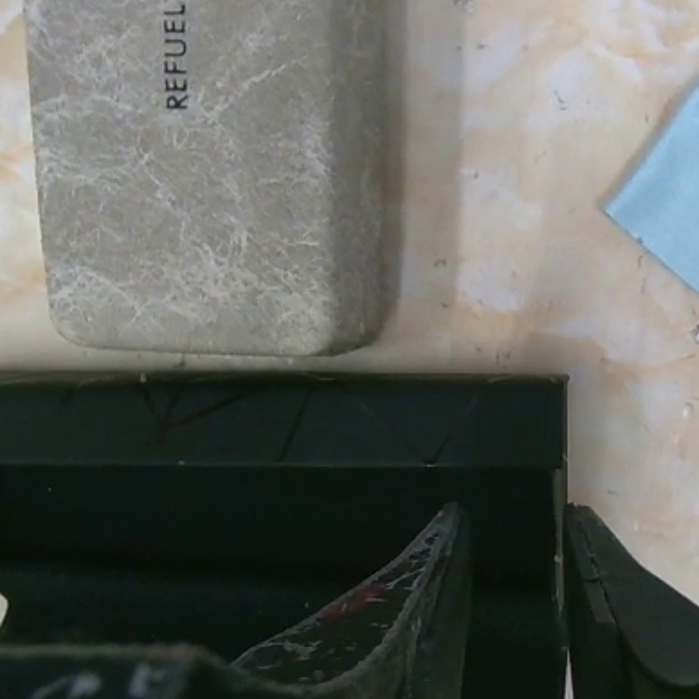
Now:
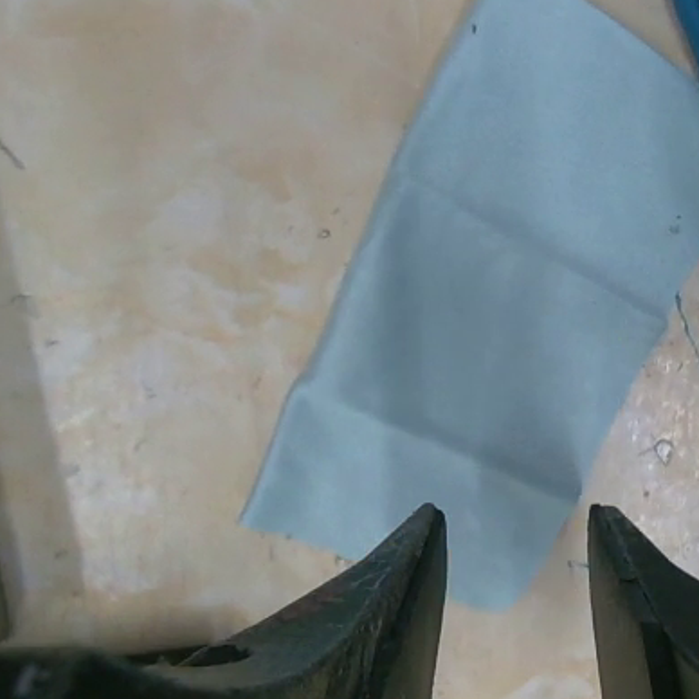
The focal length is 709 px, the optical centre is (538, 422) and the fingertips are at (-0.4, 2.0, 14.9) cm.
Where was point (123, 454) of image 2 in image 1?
[522, 164]
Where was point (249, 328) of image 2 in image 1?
[671, 47]
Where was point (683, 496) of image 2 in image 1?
out of view
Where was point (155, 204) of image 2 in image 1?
out of view
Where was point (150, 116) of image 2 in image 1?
out of view
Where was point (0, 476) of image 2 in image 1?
[405, 175]
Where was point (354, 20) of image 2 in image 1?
out of view
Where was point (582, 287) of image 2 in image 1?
out of view
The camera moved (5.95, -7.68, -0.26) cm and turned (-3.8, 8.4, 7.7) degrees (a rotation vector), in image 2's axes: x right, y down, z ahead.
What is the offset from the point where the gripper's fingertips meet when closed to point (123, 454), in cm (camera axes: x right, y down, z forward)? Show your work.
In image 1: (522, 164)
Lens distortion: small
Without the rotation = (522, 164) rotated by (3.8, -8.4, -7.7) degrees = (376, 116)
Shift in y = 116 - 454 = -338 px
Pixels from centre = 116 - 422 = -306 px
Depth = (focal length * move down - pixels from centre * move ahead) / shift = (709 * (-7.68) - (-306) * (-0.26)) / (-338) = (-5445.12 - 79.56) / (-338) = -5524.68 / (-338) = 16.3 cm
Right of the camera = (x - centre x) * depth / focal length = (123 - 538) * 16.3 / 709 = -9.5 cm
Down from the camera = (y - centre y) * depth / focal length = (454 - 422) * 16.3 / 709 = 0.7 cm
From the fingertips = (right, down, depth) - fingertips = (-9.5, 0.7, 16.3) - (-0.4, 2.0, 14.9) = (-9.1, -1.3, 1.4) cm
Would the fingertips close on that exact spot? no
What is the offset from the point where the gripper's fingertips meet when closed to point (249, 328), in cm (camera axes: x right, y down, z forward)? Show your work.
In image 1: (671, 47)
Lens distortion: small
Without the rotation = (671, 47) rotated by (3.8, -8.4, -7.7) degrees = (513, -19)
Shift in y = -19 - 328 = -347 px
Pixels from centre = -19 - 422 = -441 px
Depth = (focal length * move down - pixels from centre * move ahead) / shift = (709 * (-7.68) - (-441) * (-0.26)) / (-347) = (-5445.12 - 114.66) / (-347) = -5559.78 / (-347) = 16.0 cm
Right of the camera = (x - centre x) * depth / focal length = (249 - 538) * 16.0 / 709 = -6.5 cm
Down from the camera = (y - centre y) * depth / focal length = (328 - 422) * 16.0 / 709 = -2.1 cm
From the fingertips = (right, down, depth) - fingertips = (-6.5, -2.1, 16.0) - (-0.4, 2.0, 14.9) = (-6.1, -4.1, 1.1) cm
Would the fingertips close on that exact spot? no
